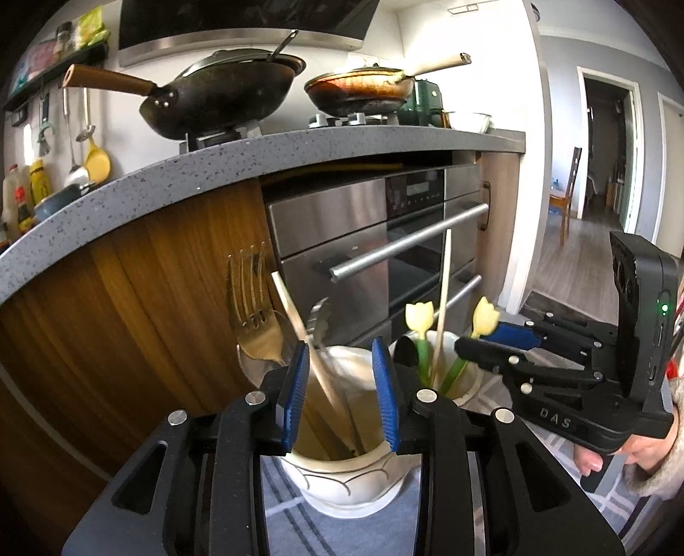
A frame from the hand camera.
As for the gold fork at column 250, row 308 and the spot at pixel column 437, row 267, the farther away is the spot at pixel column 437, row 267.
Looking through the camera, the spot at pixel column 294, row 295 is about 377 millimetres away.
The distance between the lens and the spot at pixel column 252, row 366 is 126 millimetres.
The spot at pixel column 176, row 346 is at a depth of 283 millimetres.
